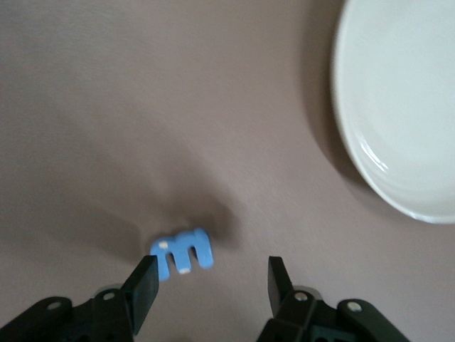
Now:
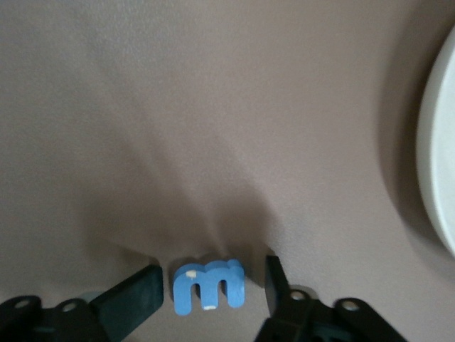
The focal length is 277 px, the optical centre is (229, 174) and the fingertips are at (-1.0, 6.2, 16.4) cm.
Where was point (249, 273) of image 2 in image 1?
[214, 238]
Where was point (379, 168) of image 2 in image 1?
[311, 133]
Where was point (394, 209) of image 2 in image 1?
[331, 165]
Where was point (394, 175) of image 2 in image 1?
[326, 137]
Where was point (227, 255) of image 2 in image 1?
[190, 224]
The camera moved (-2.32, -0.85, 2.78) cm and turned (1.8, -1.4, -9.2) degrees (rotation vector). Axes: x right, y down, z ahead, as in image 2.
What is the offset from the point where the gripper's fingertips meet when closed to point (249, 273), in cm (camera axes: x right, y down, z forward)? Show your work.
Same point in image 1: (214, 238)
Lens distortion: small
With the camera's turn undone = (214, 238) rotated by (-1.8, 1.4, 9.2) degrees = (210, 244)
Parallax in x = 210 − 249 = -39 px
Pixels from centre = 210 − 229 = -19 px
Depth = (focal length × move right − pixels from centre × move ahead) / parallax = (277 × (-2.32) − (-19) × 2.78) / (-39) = (-642.64 − (-52.82)) / (-39) = -589.82 / (-39) = 15.1 cm
Right of the camera = (x − centre x) × depth / focal length = (249 − 229) × 15.1 / 277 = 1.1 cm
Down from the camera = (y − centre y) × depth / focal length = (273 − 174) × 15.1 / 277 = 5.4 cm
Offset = (right, down, depth) − fingertips = (1.1, 5.4, 15.1) − (-1.0, 6.2, 16.4) = (2.1, -0.8, -1.3) cm
Would the fingertips close on that exact spot? maybe
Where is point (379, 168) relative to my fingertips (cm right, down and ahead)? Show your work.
Same point in image 1: (311, 133)
Lens distortion: small
With the camera's turn undone = (311, 133) rotated by (-1.8, 1.4, 9.2) degrees = (323, 156)
Parallax in x = 323 − 379 = -56 px
Pixels from centre = 323 − 229 = 94 px
Depth = (focal length × move right − pixels from centre × move ahead) / parallax = (277 × (-2.32) − 94 × 2.78) / (-56) = (-642.64 − 261.32) / (-56) = -903.96 / (-56) = 16.1 cm
Right of the camera = (x − centre x) × depth / focal length = (379 − 229) × 16.1 / 277 = 8.7 cm
Down from the camera = (y − centre y) × depth / focal length = (168 − 174) × 16.1 / 277 = -0.3 cm
Offset = (right, down, depth) − fingertips = (8.7, -0.3, 16.1) − (-1.0, 6.2, 16.4) = (9.7, -6.5, -0.3) cm
Would the fingertips close on that exact spot? no
